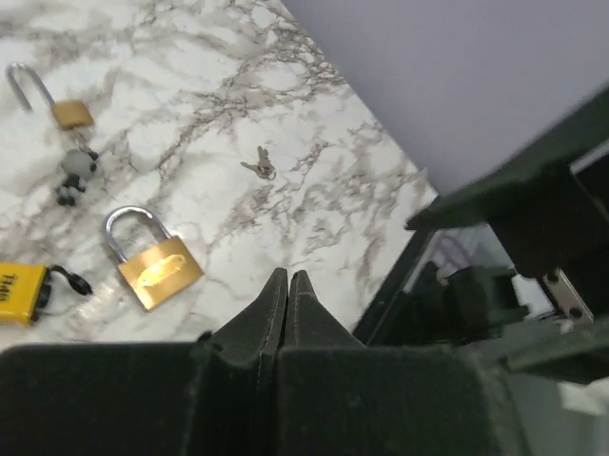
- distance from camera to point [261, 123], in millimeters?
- 521 mm.
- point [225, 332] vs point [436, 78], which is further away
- Point [436, 78].
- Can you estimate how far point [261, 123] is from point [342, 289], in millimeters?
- 255 mm.
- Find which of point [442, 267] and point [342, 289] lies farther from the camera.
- Point [442, 267].
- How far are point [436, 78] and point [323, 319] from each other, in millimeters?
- 645 mm.
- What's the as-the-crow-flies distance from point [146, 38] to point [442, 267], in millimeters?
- 550 mm.
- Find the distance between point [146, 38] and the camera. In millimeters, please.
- 465 mm.
